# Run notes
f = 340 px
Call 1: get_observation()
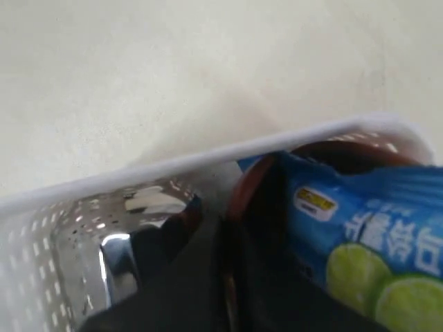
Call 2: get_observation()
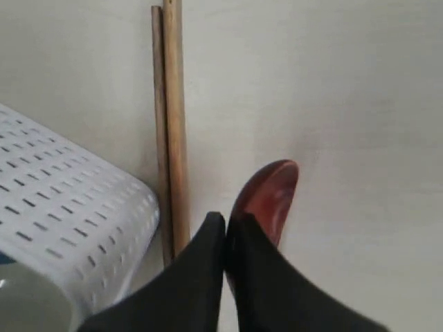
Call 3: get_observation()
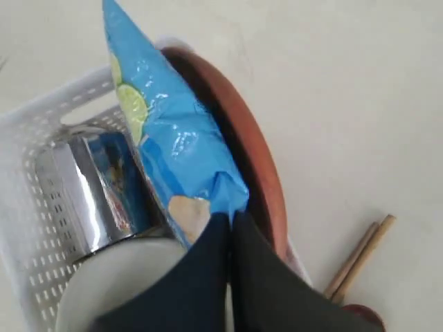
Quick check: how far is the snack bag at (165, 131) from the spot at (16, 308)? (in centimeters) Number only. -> 24.2
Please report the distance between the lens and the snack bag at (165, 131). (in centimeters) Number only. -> 12.7
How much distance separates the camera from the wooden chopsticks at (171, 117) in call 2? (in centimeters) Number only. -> 16.4
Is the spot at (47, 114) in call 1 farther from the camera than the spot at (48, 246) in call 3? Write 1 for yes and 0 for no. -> 0
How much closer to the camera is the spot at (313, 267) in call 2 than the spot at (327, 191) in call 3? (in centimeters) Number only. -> 10.0
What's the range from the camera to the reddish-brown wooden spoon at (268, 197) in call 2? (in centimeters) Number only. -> 13.8
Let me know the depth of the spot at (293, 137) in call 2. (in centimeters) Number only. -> 15.9
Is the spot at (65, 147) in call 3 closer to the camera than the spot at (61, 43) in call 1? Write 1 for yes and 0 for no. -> 0
